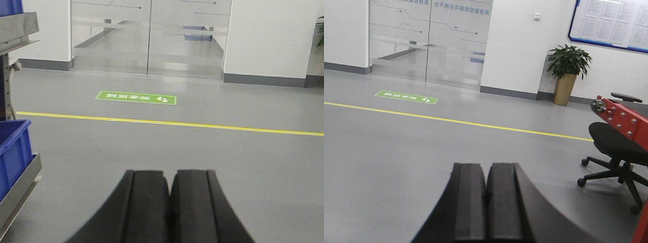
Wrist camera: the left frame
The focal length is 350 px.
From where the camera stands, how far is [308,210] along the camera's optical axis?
177.8 cm

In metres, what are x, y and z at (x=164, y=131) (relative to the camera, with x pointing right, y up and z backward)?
(0.015, -0.070, -2.571)

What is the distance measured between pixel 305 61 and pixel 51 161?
3113 millimetres

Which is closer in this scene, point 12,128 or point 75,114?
point 12,128

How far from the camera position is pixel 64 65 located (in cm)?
407.4

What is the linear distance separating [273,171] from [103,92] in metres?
1.886

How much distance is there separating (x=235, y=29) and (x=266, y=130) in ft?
5.310

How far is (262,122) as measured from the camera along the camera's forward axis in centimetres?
285.9

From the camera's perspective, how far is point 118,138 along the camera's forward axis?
7.912ft

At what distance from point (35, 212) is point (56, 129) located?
3.181 feet

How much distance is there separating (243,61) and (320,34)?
902mm

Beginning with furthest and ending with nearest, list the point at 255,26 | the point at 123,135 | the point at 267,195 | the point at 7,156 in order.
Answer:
1. the point at 255,26
2. the point at 123,135
3. the point at 267,195
4. the point at 7,156

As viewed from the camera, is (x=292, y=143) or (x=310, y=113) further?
(x=310, y=113)

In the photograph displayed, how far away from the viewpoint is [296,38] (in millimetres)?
3891

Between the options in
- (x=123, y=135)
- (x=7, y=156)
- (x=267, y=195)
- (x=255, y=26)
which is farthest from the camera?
(x=255, y=26)

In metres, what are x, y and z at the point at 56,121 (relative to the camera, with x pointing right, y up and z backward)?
(-0.793, -0.001, -2.651)

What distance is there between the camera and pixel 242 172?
2083 mm

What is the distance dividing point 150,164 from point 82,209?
545 millimetres

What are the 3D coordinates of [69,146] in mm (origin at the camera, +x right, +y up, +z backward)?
(-592, -160, -2265)

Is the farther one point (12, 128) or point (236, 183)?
point (236, 183)

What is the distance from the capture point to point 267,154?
91.47 inches

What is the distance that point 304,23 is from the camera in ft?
12.575

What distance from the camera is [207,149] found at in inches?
92.04
